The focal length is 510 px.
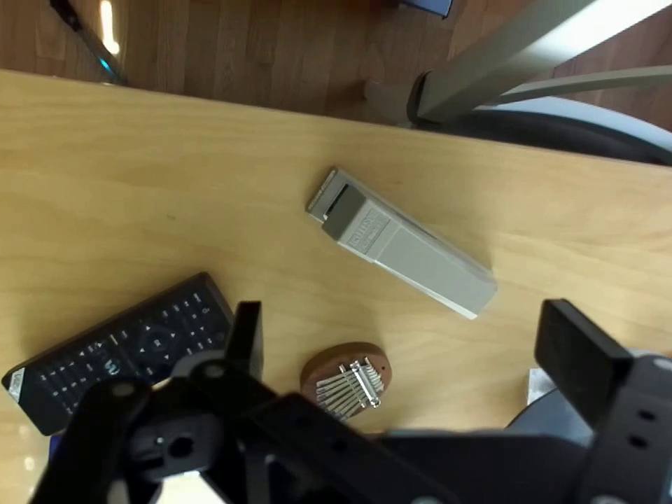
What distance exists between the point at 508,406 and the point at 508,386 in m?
0.018

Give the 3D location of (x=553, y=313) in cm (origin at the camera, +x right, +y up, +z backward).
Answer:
(6.3, -1.8, -15.4)

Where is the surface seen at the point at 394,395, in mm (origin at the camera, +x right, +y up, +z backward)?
(46, -113, -408)

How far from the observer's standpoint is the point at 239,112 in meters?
0.332

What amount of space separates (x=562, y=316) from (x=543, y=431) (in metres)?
0.298

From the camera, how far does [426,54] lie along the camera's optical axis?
104.9 centimetres

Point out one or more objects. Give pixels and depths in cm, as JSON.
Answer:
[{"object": "black remote", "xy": [127, 354], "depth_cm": 34.3}, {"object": "chair", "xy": [484, 84], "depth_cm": 45.6}, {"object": "stapler", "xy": [417, 248], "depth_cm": 31.9}, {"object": "wooden table", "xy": [64, 174], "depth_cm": 33.0}, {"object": "small brown thumb piano", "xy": [348, 381], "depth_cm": 37.5}]

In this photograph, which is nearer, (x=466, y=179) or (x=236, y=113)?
(x=236, y=113)

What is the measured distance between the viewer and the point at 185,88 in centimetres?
101.6

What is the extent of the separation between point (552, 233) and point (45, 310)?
369mm

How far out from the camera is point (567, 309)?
0.491ft

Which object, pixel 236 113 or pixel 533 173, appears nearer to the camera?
pixel 236 113

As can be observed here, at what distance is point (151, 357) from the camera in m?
0.345

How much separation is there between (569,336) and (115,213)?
294 mm

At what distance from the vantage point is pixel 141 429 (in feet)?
0.325

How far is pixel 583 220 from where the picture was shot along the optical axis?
38.2 cm

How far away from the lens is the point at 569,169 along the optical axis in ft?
1.213

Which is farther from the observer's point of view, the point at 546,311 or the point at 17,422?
the point at 17,422
